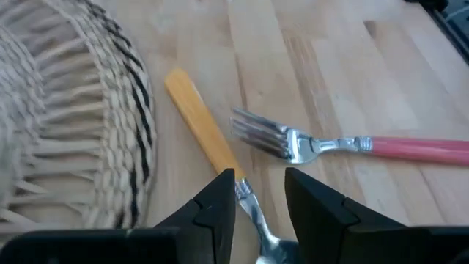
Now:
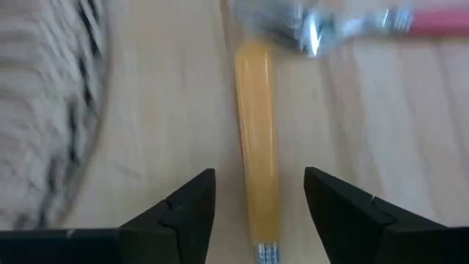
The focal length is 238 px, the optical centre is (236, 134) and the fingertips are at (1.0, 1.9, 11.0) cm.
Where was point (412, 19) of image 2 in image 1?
[374, 143]
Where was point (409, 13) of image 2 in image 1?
[370, 138]
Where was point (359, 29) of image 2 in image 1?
[333, 145]
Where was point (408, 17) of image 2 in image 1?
[371, 141]
